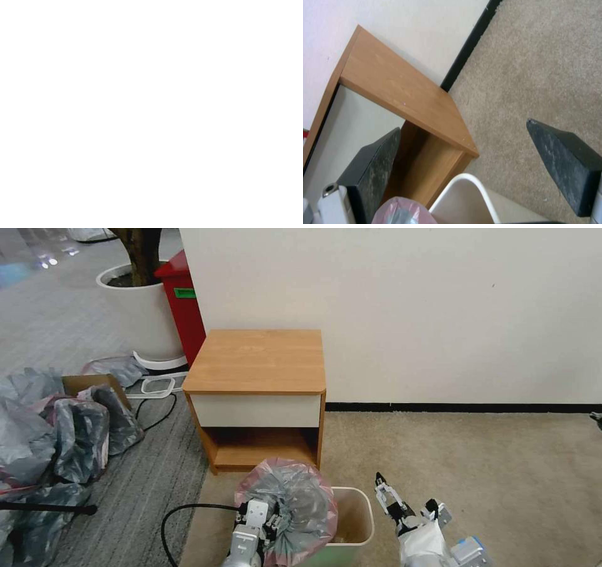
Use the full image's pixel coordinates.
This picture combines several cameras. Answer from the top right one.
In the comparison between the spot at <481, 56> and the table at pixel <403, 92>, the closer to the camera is the table at pixel <403, 92>.
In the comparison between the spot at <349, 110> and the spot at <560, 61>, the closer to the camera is the spot at <349, 110>.
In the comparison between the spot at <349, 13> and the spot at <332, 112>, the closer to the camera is the spot at <332, 112>.
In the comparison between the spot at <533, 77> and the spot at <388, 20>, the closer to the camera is the spot at <533, 77>.
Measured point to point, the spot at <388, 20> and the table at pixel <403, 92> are 29.2cm apart.
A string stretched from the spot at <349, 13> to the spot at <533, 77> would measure 64.7cm.
